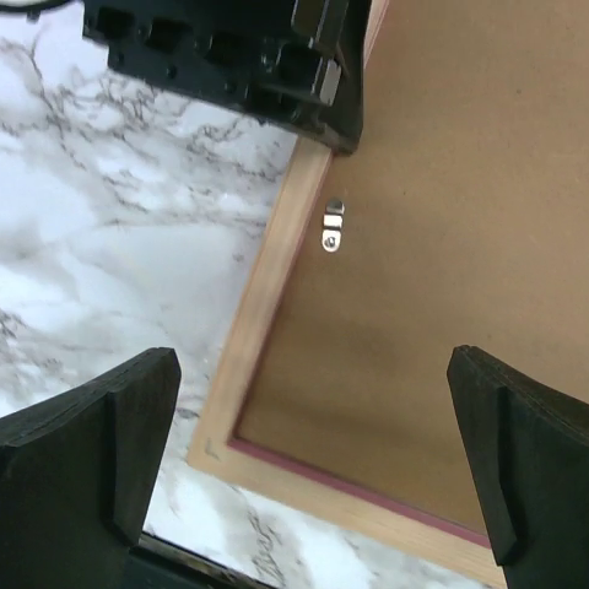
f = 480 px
Prompt: I need the approach-axis distance from the fingertips to the small silver turn clip seen at (331, 223). In inches, please. Leave out the unit.
Response: 3.2

